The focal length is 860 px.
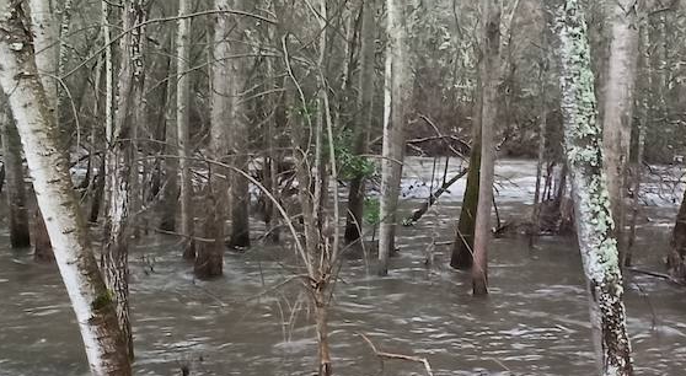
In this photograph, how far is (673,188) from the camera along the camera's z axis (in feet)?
63.1

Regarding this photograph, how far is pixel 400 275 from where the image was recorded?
13.9m

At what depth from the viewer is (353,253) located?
1583 cm

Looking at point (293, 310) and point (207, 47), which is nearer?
point (293, 310)

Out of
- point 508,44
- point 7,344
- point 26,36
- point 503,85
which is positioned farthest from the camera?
point 503,85

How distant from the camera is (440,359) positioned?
969 centimetres

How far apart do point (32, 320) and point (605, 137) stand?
8.07m

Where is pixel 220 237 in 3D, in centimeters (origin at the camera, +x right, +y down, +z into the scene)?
(-183, 80, 1356)

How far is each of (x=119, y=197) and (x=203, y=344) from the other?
3455mm

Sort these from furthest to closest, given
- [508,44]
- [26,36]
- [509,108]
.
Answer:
1. [509,108]
2. [508,44]
3. [26,36]

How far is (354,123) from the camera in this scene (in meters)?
16.5

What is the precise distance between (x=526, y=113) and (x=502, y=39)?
9.29 m

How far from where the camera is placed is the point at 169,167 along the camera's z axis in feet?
50.0

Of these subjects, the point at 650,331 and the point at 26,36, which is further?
the point at 650,331

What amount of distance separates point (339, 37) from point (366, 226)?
11.4 ft

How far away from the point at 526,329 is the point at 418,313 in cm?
154

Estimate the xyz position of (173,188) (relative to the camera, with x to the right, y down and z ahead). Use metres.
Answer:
(-3.24, 0.06, 17.52)

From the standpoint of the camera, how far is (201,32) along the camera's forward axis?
1635cm

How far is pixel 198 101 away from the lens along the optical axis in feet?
64.1

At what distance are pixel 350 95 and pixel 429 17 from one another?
31.8ft

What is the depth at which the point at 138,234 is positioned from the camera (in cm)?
1481

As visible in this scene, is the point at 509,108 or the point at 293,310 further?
the point at 509,108

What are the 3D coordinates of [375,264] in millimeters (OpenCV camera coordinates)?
(588, 1329, 14695)
